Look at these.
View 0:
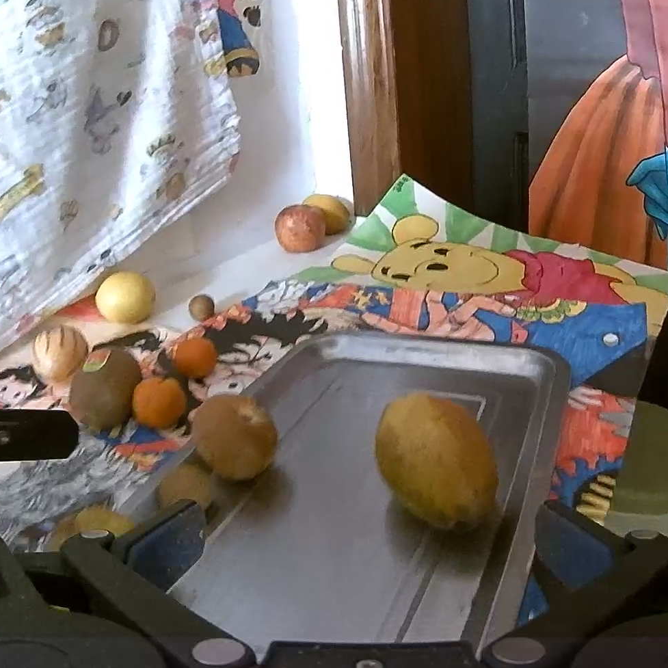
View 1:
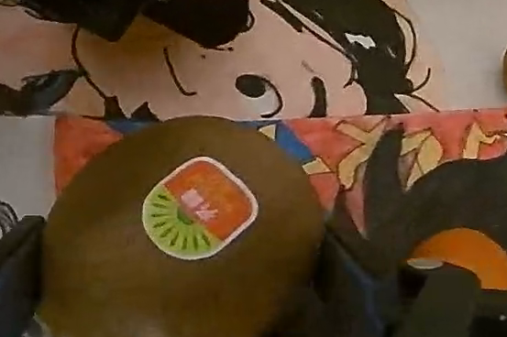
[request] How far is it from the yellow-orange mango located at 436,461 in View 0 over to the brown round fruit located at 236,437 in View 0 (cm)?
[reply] 10.9 cm.
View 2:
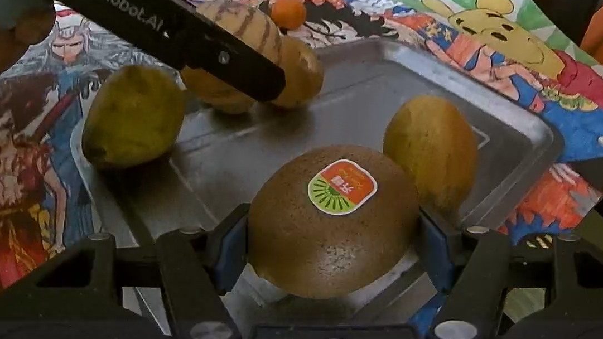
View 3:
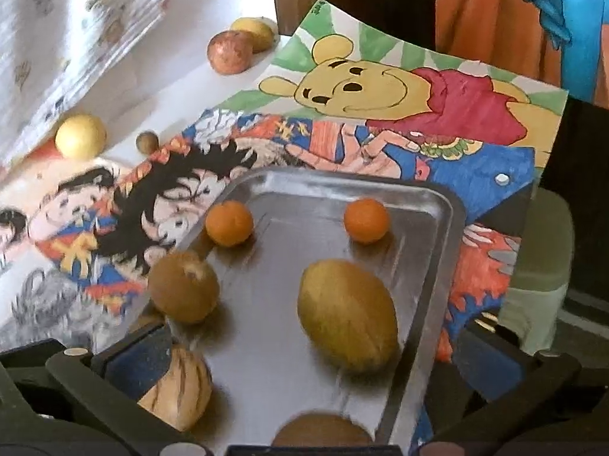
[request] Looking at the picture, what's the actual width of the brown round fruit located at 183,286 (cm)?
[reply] 5.0 cm.
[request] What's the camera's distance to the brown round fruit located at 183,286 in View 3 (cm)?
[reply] 27.3 cm.
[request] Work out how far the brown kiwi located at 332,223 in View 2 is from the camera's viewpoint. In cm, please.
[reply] 11.1 cm.
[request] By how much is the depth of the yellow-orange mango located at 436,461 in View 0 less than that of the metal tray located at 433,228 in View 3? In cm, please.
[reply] 10.6 cm.
